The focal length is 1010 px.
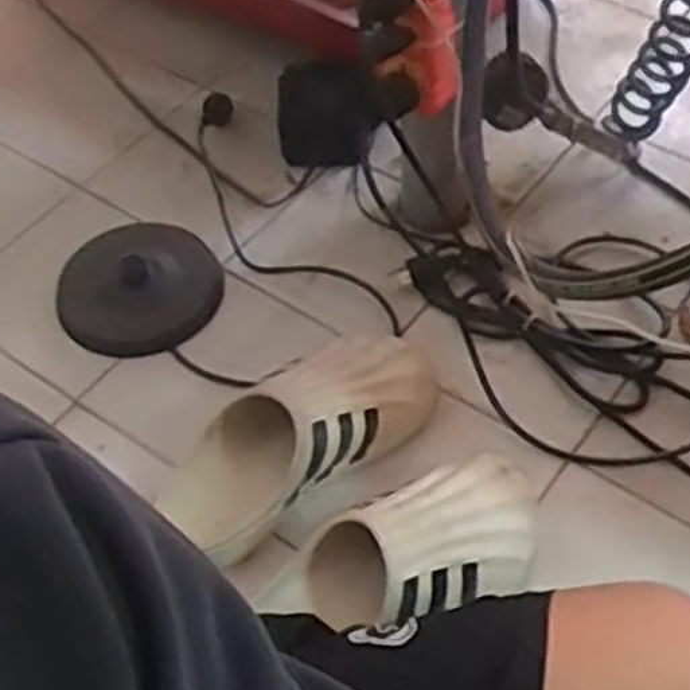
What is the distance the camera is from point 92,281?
36.18 inches

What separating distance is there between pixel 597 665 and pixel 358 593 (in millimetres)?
213

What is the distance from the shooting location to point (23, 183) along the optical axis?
3.368 ft

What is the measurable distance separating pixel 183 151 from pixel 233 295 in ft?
0.645

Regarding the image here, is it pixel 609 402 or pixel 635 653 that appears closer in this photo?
pixel 635 653

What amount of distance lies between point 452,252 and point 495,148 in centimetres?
15.1

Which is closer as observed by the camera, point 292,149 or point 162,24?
point 292,149

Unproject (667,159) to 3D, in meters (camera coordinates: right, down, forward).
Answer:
(0.342, -0.197, 1.066)

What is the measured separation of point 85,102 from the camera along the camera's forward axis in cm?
107.2

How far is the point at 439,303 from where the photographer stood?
0.945 meters

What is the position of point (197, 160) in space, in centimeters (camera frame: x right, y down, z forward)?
(-15.2, -18.9, 105.7)

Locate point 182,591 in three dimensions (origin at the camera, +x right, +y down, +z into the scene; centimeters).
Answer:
(-4.1, 6.2, 25.3)

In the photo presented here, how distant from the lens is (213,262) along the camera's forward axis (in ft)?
3.172

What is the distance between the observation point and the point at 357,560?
0.713 m

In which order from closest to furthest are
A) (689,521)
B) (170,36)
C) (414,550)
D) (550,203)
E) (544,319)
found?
(414,550) < (689,521) < (544,319) < (550,203) < (170,36)

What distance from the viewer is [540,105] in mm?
961

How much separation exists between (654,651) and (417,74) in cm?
48.4

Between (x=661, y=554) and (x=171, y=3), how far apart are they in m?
0.798

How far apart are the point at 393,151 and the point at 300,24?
0.159 m

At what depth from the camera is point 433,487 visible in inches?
29.54

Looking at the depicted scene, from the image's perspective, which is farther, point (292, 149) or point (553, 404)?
point (292, 149)

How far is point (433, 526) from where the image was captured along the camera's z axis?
723 millimetres

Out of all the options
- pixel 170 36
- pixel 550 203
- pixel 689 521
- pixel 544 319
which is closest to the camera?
pixel 689 521
